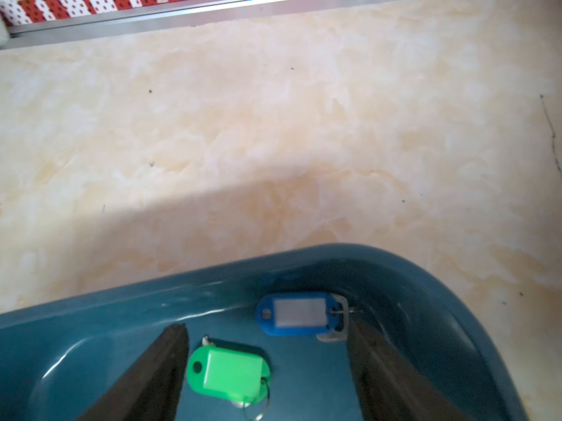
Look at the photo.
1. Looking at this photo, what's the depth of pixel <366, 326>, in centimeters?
9.6cm.
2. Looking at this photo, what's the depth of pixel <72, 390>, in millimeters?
It's about 141mm away.
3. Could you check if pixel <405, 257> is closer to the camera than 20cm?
Yep.
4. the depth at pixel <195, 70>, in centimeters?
Approximately 20.3cm.
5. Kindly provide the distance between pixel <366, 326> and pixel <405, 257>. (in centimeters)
approx 7.4cm
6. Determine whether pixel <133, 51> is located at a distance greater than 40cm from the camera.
Nope.
